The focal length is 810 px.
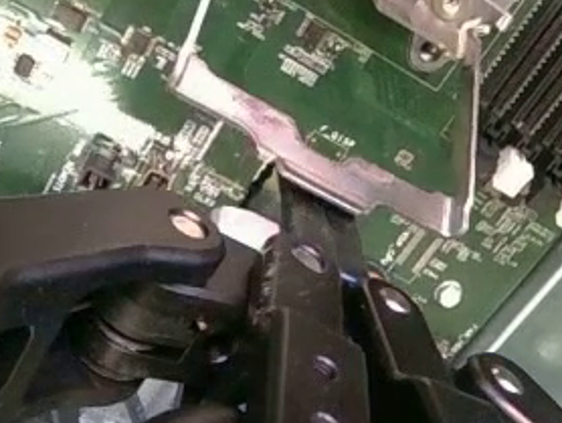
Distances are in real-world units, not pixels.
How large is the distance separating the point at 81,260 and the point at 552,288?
15.8 centimetres

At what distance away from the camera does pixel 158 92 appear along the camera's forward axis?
0.193 meters

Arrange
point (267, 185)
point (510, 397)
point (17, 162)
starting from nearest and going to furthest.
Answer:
point (510, 397) → point (267, 185) → point (17, 162)

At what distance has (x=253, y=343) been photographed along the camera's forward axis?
9.8 centimetres

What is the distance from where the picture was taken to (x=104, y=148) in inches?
7.79

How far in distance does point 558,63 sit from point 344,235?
81 mm

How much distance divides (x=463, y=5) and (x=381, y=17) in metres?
0.019

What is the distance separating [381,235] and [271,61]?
0.184 ft

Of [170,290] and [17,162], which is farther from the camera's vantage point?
[17,162]

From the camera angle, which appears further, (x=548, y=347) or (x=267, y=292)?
(x=548, y=347)

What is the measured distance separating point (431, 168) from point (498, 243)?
0.101 ft

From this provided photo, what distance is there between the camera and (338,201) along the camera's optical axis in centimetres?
15.3

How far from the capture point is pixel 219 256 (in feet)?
0.390

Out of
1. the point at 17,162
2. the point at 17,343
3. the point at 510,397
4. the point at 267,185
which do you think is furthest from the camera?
the point at 17,162

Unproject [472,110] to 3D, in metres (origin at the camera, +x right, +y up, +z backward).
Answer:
(0.045, 0.024, -0.193)

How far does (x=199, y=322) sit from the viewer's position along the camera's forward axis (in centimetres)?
11.2

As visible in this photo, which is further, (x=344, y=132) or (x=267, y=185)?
(x=344, y=132)

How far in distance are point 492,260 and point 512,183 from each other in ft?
0.122

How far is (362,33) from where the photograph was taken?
19.1 centimetres

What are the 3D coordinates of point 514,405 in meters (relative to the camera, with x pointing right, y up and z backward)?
(0.033, -0.027, -0.113)

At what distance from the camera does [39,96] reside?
0.190 meters

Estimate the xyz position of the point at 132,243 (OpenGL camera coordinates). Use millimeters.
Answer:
(-19, -4, -103)

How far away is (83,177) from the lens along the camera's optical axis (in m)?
0.200
